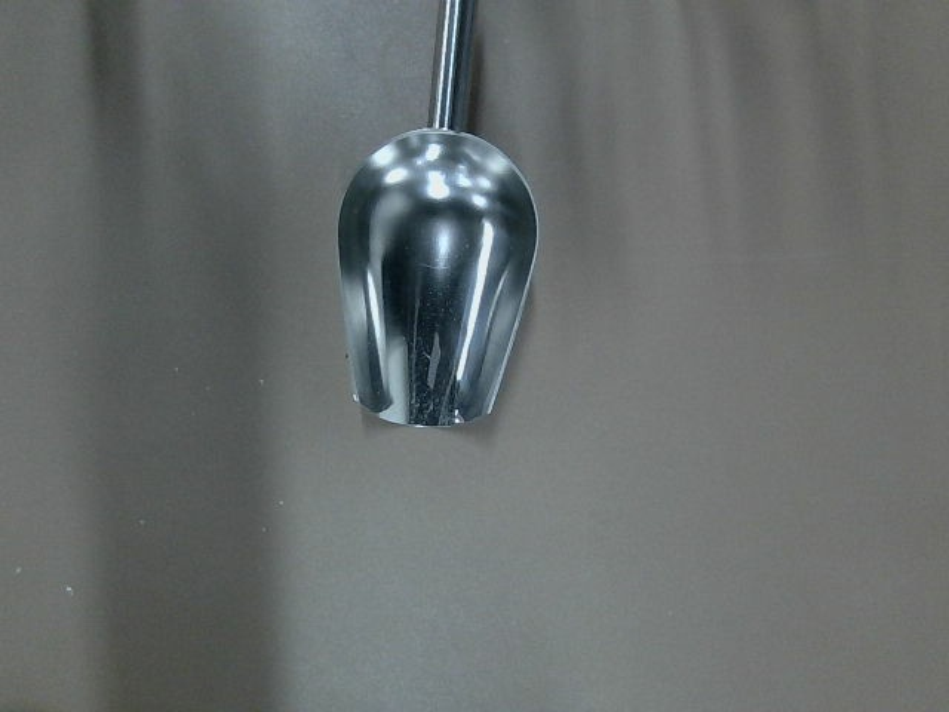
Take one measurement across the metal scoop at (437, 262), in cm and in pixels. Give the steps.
Real size ≈ 18.5 cm
Edge pixels: (437, 43), (437, 424)
Size in the image = 424 - 43 = 381 px
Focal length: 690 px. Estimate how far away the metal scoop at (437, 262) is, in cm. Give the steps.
Distance from the camera = focal length · real size / size in the image = 690 · 18.5 / 381 = 33.5 cm
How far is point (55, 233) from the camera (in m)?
0.348
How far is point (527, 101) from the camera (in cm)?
37.2
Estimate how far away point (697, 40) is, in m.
0.381
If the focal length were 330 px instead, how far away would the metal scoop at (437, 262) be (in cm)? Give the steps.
Distance from the camera = focal length · real size / size in the image = 330 · 18.5 / 381 = 16.0 cm
